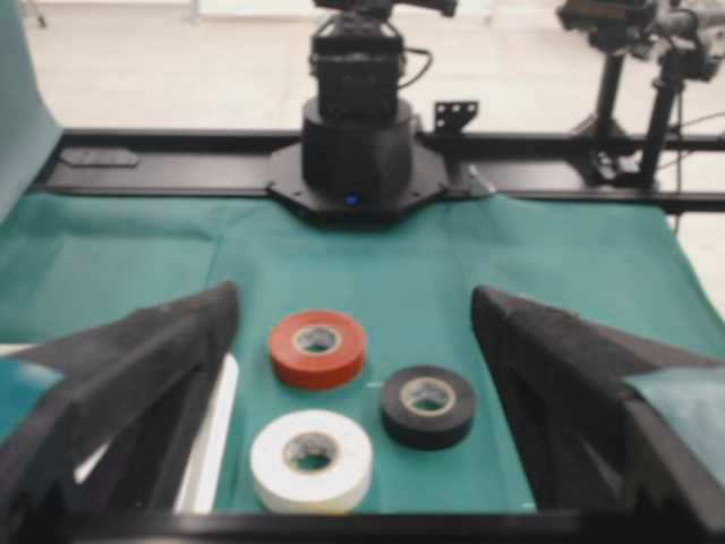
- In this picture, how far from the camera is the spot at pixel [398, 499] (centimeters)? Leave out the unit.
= 45.8
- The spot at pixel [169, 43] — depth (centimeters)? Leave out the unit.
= 378.6
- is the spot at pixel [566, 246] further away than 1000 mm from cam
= no
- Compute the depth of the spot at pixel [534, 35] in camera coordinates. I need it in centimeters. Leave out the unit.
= 385.5
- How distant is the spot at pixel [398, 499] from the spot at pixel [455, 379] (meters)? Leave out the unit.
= 0.106
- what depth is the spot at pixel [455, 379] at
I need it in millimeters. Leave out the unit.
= 527
